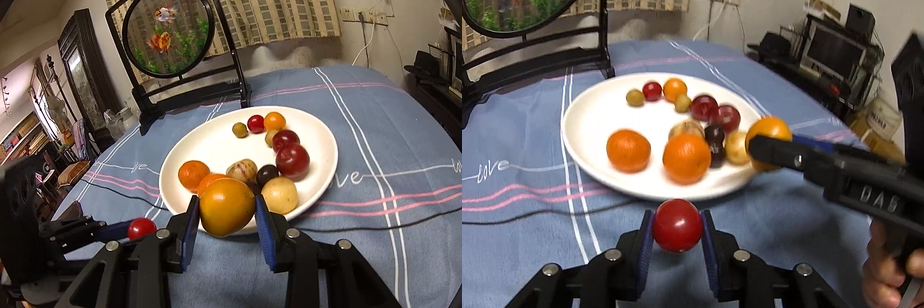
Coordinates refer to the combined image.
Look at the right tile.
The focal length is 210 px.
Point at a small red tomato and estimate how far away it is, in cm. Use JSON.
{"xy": [678, 230], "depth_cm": 10.2}
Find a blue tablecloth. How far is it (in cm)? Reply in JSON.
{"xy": [505, 218], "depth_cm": 15.1}
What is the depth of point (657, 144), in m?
0.249
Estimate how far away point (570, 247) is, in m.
0.149
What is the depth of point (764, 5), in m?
1.035
